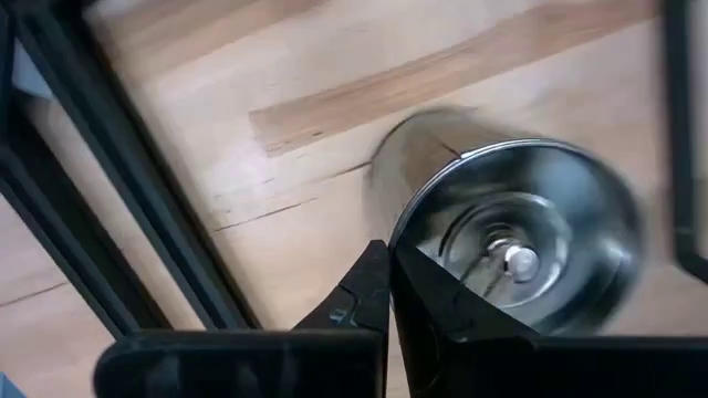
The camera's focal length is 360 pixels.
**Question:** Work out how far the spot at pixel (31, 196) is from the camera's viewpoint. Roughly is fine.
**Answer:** Looks like 19 centimeters.

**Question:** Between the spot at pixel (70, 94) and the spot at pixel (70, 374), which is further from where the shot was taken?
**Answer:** The spot at pixel (70, 374) is the farther one.

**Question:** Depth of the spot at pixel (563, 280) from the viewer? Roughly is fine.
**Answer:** 13 centimeters.

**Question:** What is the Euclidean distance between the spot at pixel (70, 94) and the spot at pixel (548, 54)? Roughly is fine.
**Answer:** Somewhere around 23 centimeters.

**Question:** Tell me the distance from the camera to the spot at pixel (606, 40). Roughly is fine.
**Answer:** The spot at pixel (606, 40) sits about 16 centimeters away.

